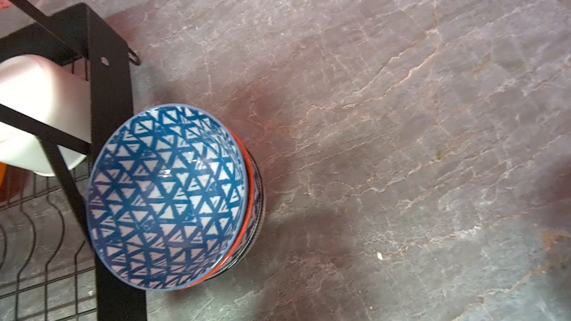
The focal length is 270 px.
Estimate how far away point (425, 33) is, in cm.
26.2
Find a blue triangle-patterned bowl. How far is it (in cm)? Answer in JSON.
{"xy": [166, 198], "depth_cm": 22.3}
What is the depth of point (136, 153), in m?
0.20
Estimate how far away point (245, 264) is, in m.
0.25
